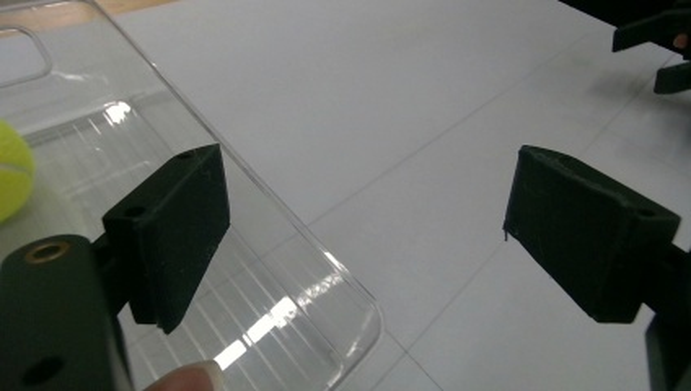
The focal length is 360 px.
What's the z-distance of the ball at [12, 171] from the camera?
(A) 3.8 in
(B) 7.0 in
B
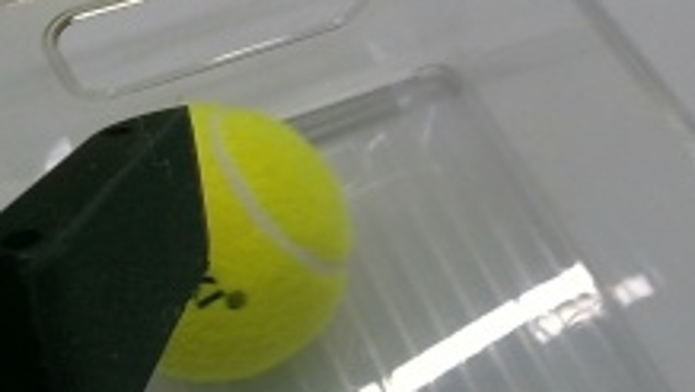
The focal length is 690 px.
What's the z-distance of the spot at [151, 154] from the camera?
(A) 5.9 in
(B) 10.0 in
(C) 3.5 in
C
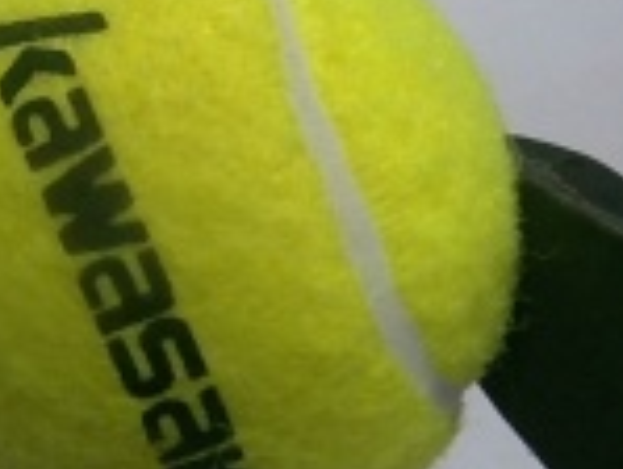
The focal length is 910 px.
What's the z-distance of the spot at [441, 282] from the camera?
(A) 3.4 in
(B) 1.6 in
A
